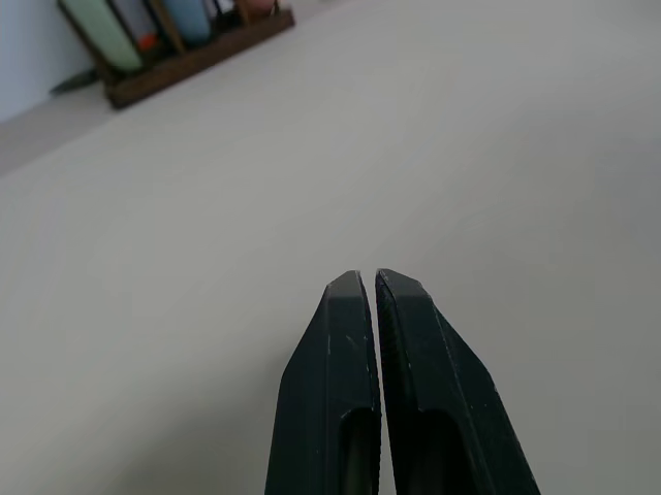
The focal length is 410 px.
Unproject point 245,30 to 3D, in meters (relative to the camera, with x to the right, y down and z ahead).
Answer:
(-0.089, -0.230, 0.424)

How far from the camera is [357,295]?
0.262 feet

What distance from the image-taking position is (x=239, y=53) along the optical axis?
1.445 feet

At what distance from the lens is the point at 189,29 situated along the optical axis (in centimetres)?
38.7

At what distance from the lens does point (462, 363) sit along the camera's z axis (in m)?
0.07

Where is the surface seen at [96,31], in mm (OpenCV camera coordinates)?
(-203, -191, 352)

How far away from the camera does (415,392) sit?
6.1 cm

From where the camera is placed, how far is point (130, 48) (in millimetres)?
373

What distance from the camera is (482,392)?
0.204 ft

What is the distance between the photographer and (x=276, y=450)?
5.7 cm

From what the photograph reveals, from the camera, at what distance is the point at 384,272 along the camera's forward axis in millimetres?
89

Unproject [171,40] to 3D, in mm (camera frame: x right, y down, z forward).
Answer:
(-152, -202, 389)
